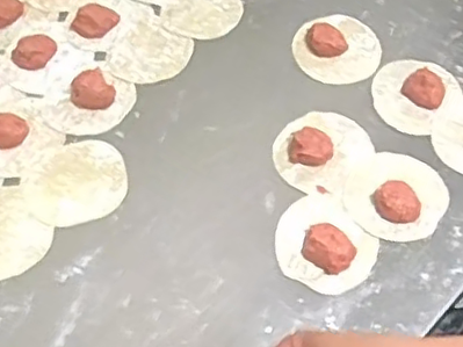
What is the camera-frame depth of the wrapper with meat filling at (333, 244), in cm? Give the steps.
Edge pixels: (284, 211), (362, 283)
Actual size across the view ≈ 8.6 cm
Size in pixels = √((362 - 284)² + (283 - 211)²) = 106 px
Focal length ≈ 710 px
Depth = focal length × actual size / size in pixels = 710 × 8.6 / 106 = 57.6 cm
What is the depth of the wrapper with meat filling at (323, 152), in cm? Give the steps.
Edge pixels: (351, 119), (287, 184)
Actual size across the view ≈ 8.0 cm
Size in pixels = √((351 - 287)² + (184 - 119)²) = 91 px
Depth = focal length × actual size / size in pixels = 710 × 8.0 / 91 = 62.4 cm
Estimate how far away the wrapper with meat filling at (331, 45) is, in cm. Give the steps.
Edge pixels: (291, 48), (381, 48)
Actual size across the view ≈ 8.8 cm
Size in pixels = 381 - 291 = 90 px
Depth = focal length × actual size / size in pixels = 710 × 8.8 / 90 = 69.4 cm
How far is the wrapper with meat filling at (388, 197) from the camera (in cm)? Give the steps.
Edge pixels: (340, 197), (449, 197)
Actual size across the view ≈ 9.2 cm
Size in pixels = 449 - 340 = 109 px
Depth = focal length × actual size / size in pixels = 710 × 9.2 / 109 = 59.9 cm
